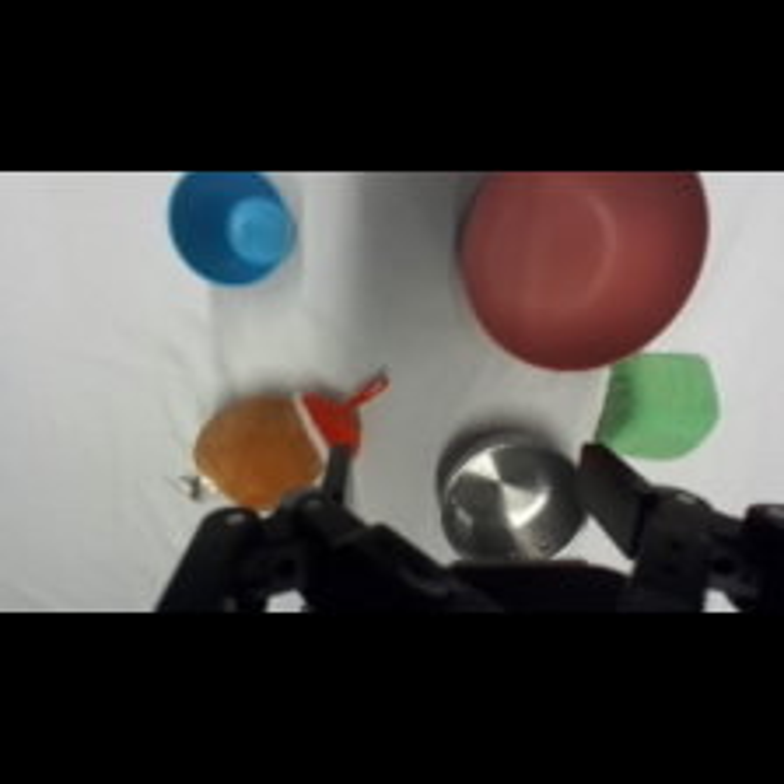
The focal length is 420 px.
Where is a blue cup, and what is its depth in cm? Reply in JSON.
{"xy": [232, 225], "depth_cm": 35.0}
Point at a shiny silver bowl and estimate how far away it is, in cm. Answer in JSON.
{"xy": [509, 498], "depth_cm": 41.6}
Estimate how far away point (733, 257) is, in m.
0.37
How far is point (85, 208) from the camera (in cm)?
34.7
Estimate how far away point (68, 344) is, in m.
0.38
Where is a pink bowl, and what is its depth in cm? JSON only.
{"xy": [582, 264], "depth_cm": 36.4}
